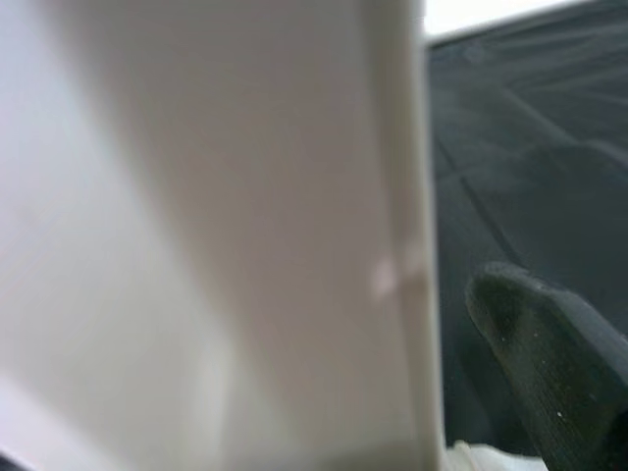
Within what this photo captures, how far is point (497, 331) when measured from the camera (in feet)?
0.262

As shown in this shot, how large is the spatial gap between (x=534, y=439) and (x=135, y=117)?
9.9 centimetres

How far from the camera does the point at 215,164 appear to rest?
0.272ft

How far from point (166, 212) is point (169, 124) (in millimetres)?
18

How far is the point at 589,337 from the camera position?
6.3 cm

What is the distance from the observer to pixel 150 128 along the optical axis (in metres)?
0.079

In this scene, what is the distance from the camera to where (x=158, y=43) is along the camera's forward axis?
0.076m

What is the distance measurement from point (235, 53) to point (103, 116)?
0.096 ft

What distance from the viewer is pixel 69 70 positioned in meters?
0.074

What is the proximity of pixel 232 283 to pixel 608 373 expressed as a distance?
0.230 feet

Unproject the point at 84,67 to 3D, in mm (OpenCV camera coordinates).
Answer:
(-44, -32, 74)

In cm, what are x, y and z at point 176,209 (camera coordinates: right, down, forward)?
(-2.9, -0.5, 8.2)

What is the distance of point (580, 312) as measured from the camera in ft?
0.205

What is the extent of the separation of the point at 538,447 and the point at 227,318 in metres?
0.066

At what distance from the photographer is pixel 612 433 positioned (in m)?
0.062

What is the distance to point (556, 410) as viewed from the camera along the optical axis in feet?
0.234

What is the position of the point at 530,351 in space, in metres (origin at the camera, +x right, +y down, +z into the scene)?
(0.041, 0.023, 0.076)
